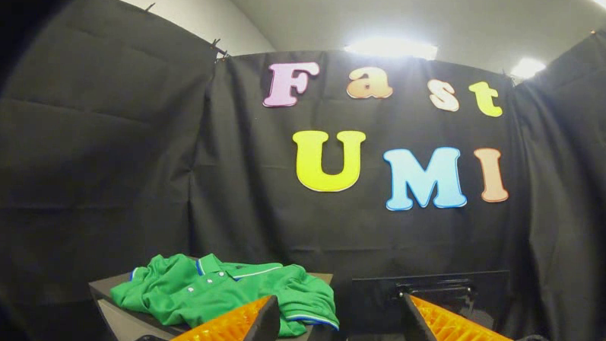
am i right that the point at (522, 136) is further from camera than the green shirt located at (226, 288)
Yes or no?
yes

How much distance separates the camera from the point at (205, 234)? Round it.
Close to 39 inches.

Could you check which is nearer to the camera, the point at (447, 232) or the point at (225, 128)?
That's the point at (447, 232).

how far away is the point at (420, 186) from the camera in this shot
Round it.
The camera is 39 inches from the point at (420, 186).

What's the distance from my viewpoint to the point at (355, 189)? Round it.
Around 41 inches.

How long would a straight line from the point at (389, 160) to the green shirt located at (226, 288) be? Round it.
Approximately 36 inches.

